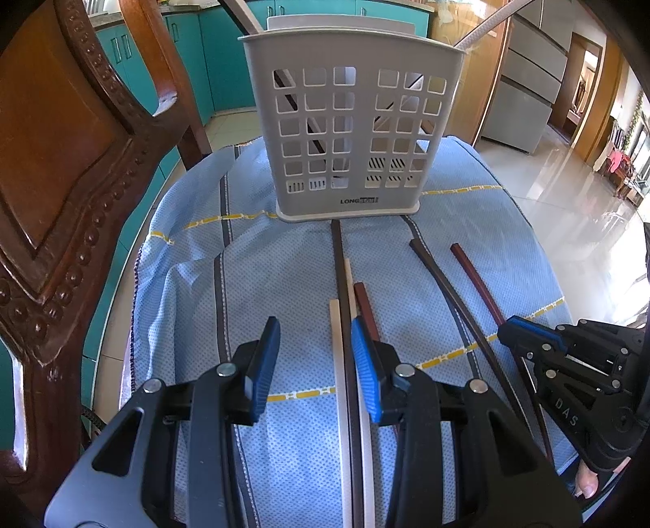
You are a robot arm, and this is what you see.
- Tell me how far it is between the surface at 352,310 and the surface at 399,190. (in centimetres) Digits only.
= 11.0
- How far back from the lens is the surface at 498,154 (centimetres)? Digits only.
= 117.5
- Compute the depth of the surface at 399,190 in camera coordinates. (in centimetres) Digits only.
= 19.9
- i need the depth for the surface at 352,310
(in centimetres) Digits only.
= 16.6
